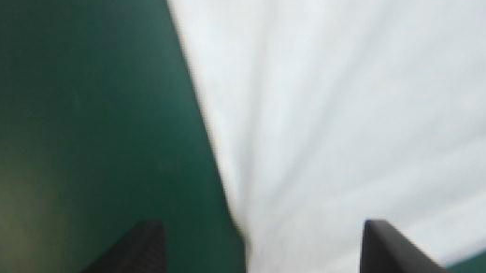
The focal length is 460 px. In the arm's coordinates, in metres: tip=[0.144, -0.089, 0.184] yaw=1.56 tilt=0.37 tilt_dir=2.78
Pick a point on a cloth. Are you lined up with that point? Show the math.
Cloth: pixel (377, 70)
Spot straight below the gripper: (237, 193)
Offset right in the image ≈ 0.070 m
Offset up in the image ≈ 0.059 m
Image right, in the arm's axes = (cos(yaw), sin(yaw)) = (cos(1.56), sin(1.56)) = (0.011, 1.000)
Image up, in the arm's axes = (-sin(yaw), cos(yaw)) = (-1.000, 0.011)
Move = offset right · image right + offset up · image up = 0.070 · (0.011, 1.000) + 0.059 · (-1.000, 0.011) = (-0.058, 0.071) m
Goal = tip + move = (0.144, -0.089) + (-0.058, 0.071) = (0.086, -0.018) m
Distance to move = √((-0.058)² + 0.071²) = 0.092 m
Lined up (within 0.02 m)? 0.092 ≥ 0.02, so no
